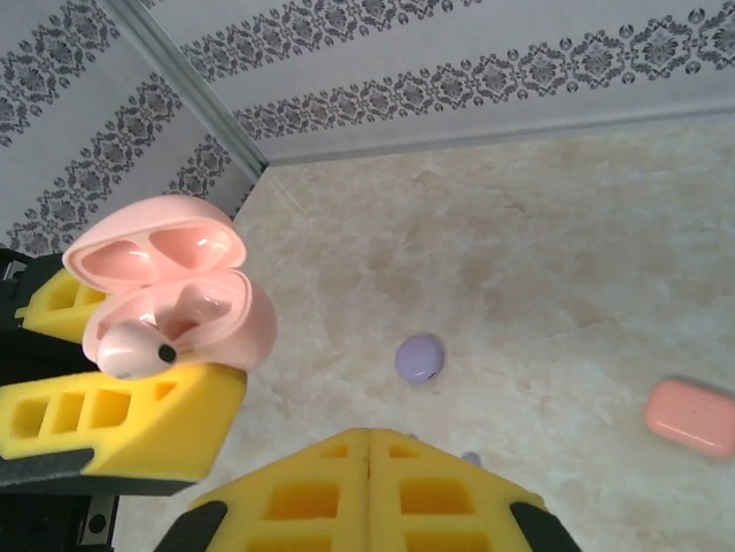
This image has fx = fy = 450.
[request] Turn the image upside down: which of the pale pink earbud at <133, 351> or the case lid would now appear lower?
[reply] the case lid
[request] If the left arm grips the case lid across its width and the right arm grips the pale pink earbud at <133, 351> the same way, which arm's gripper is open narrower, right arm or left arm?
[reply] right arm
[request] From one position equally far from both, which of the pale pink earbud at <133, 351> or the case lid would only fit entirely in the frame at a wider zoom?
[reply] the case lid
